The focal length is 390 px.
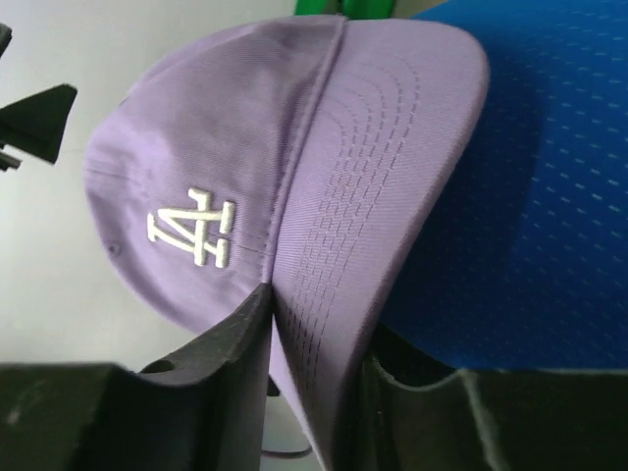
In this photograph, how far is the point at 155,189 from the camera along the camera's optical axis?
0.515 ft

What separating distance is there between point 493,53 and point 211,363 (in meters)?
0.122

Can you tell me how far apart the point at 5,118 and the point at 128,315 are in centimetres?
43.4

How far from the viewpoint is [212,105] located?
0.144 metres

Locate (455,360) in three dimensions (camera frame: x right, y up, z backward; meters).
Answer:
(0.043, -0.037, -0.115)

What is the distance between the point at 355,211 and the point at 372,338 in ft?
0.112

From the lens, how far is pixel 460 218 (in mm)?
111

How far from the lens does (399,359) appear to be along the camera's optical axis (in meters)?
0.079

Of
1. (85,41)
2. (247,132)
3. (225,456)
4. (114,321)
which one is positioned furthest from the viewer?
(114,321)

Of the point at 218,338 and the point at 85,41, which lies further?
the point at 85,41

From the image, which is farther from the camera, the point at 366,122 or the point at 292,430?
the point at 292,430

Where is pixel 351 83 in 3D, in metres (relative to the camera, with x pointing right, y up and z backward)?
(0.012, 0.050, -0.124)

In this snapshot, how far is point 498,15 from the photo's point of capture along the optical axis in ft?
0.418

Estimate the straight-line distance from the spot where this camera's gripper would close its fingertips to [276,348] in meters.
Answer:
0.026

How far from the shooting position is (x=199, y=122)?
14.5 cm

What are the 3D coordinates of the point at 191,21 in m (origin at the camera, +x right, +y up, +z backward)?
(-0.197, 0.351, -0.614)

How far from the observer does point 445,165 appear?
0.092m

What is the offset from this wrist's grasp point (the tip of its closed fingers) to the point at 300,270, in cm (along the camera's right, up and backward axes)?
(0.0, 1.1, 3.2)

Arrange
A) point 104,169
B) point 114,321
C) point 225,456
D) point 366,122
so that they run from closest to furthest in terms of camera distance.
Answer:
point 225,456 → point 366,122 → point 104,169 → point 114,321

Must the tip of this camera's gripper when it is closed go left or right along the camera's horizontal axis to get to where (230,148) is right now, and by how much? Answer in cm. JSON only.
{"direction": "left", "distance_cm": 2.7}

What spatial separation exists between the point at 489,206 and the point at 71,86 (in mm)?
416

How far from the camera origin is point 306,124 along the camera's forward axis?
0.132m

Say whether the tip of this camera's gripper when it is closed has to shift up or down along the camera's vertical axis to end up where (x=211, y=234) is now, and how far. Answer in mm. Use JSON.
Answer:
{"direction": "up", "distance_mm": 22}

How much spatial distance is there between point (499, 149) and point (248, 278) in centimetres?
9.5

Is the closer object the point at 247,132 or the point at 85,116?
the point at 247,132

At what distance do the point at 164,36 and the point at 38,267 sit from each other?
435 millimetres

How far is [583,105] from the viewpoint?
99mm
